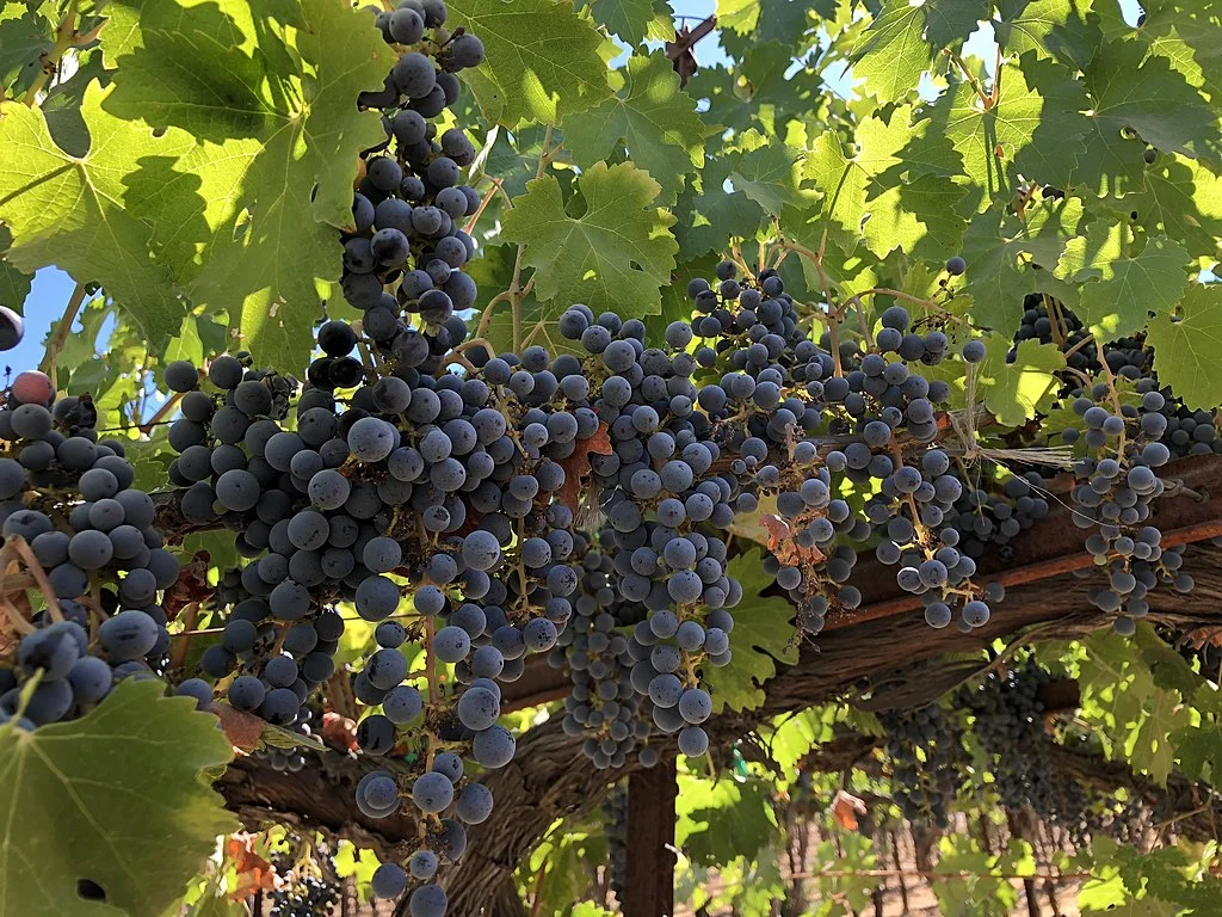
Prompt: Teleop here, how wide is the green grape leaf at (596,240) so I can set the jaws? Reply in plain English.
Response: Close to 7.2 centimeters.

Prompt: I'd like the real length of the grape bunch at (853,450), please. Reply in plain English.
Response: 17.9 centimeters or so.

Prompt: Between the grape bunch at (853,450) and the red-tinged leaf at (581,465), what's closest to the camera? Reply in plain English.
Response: It looks like the red-tinged leaf is nearer.

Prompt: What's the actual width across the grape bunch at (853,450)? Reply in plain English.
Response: Maybe 11.9 centimeters.

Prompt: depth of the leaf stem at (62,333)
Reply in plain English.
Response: 45.6 centimeters or so.

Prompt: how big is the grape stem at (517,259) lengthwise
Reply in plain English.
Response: Around 9.1 centimeters long.

